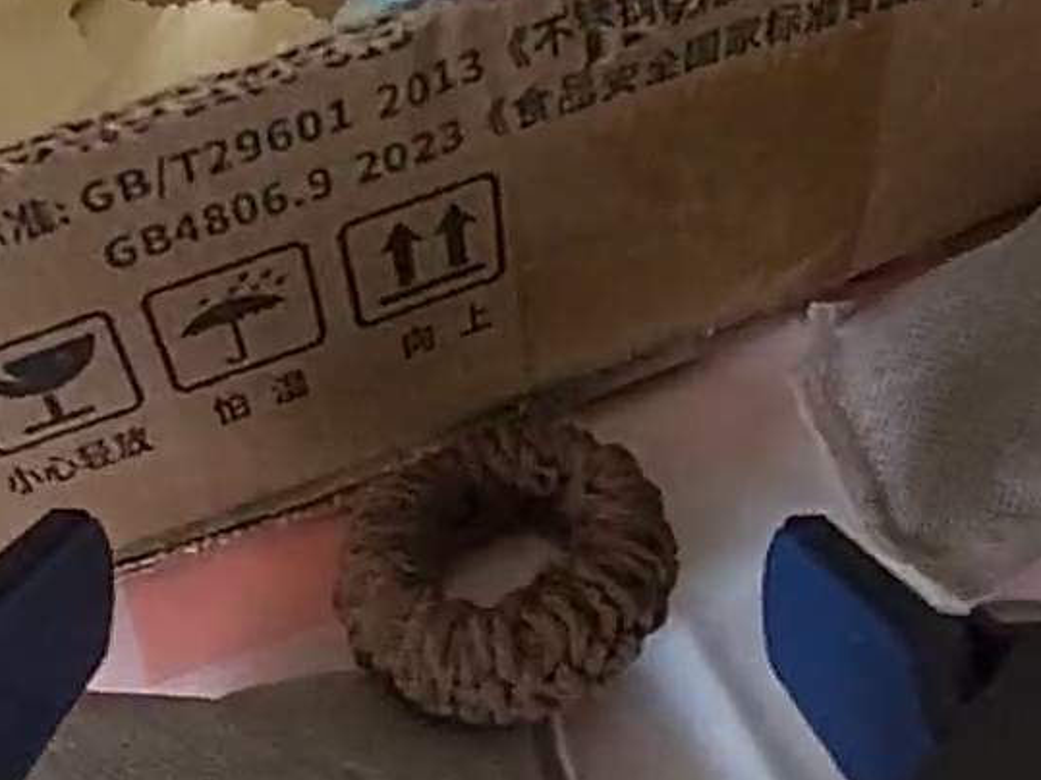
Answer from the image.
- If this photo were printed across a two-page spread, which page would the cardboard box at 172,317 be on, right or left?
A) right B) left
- B
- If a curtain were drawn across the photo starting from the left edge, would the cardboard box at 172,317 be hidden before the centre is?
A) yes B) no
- A
